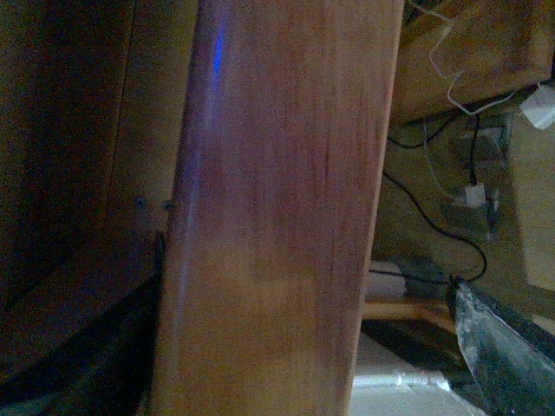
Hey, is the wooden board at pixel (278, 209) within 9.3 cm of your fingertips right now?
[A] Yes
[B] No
[A] Yes
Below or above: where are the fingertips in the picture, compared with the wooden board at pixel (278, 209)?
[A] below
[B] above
[A] below
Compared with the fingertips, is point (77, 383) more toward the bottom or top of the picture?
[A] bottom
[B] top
[A] bottom
